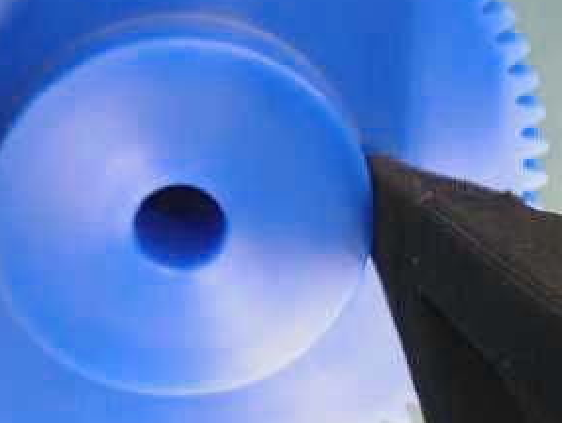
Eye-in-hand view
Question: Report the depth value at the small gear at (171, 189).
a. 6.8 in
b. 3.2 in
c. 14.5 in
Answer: a.

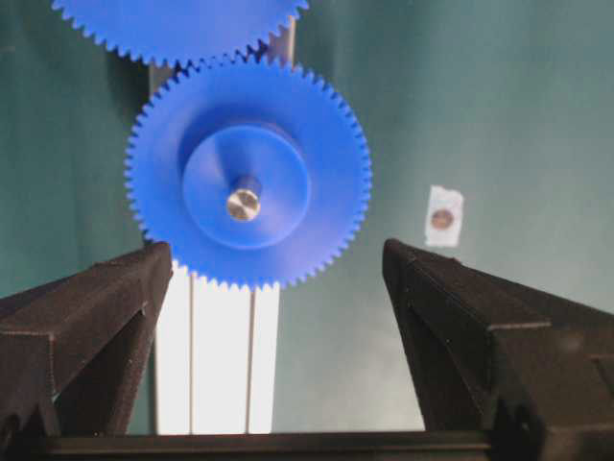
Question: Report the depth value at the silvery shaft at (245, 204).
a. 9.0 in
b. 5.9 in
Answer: a.

